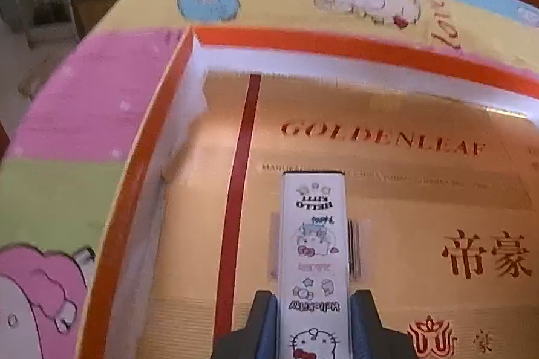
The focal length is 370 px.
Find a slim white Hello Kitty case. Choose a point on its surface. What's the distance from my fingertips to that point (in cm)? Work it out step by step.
Where the fingertips would meet: at (314, 303), depth ~ 13.1 cm
Slim white Hello Kitty case: at (313, 344), depth ~ 11.3 cm
Ahead = object depth - fingertip depth = 11.3 - 13.1 = -1.8 cm
Right of the fingertips ~ 0.0 cm
Down from the fingertips ~ 0.9 cm
Distance = sqrt(ahead**2 + right**2 + down**2) = sqrt((-1.8)**2 + 0.0**2 + 0.9**2) = 2.0 cm
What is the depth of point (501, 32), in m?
0.325
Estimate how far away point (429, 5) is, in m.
0.322
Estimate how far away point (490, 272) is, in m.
0.150
